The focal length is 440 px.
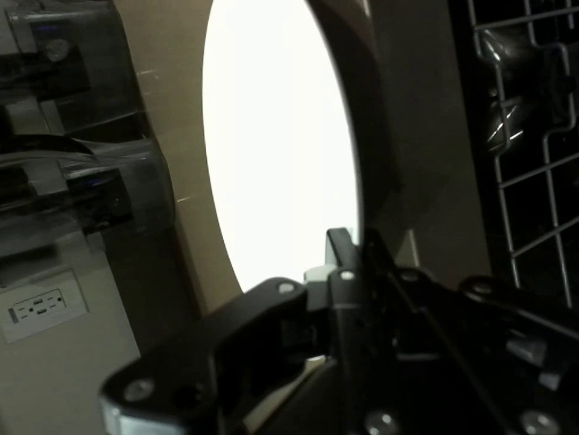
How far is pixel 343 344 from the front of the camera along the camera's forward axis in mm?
92

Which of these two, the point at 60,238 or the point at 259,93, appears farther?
the point at 60,238

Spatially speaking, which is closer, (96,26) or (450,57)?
(450,57)

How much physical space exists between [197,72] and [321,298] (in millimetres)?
283

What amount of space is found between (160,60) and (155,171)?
6.96 inches

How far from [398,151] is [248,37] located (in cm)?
11.0

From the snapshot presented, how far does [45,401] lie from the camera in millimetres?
703

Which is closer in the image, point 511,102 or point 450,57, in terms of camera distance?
point 450,57

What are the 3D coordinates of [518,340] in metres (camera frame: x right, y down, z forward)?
(0.058, 0.031, 0.114)

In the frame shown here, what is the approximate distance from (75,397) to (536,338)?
787mm

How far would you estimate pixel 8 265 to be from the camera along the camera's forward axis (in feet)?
1.77

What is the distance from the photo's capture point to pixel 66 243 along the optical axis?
0.58m

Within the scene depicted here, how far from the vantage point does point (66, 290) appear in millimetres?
702

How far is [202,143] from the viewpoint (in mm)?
408

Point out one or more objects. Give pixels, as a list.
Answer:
- plate (280, 133)

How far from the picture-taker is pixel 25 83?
0.55 metres

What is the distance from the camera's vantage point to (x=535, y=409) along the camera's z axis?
0.07 meters

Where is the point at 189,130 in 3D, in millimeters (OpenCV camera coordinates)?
(-100, -87, 436)
